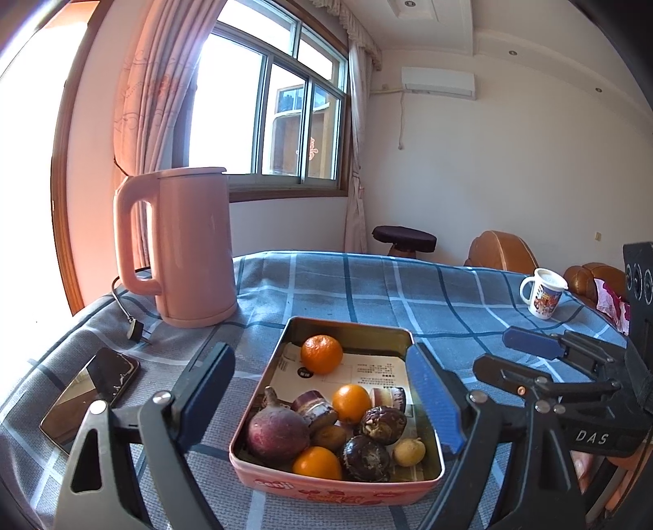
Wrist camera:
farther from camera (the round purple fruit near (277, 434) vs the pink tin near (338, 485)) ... the round purple fruit
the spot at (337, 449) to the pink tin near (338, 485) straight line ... 0.051 m
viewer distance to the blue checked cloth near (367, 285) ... 0.468 m
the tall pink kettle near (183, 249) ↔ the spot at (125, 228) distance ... 0.090 m
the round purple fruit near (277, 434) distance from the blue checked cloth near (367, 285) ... 0.357 m
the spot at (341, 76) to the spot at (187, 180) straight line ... 2.587 m
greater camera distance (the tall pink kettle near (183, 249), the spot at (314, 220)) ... the spot at (314, 220)
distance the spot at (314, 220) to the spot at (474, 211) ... 1.622 m
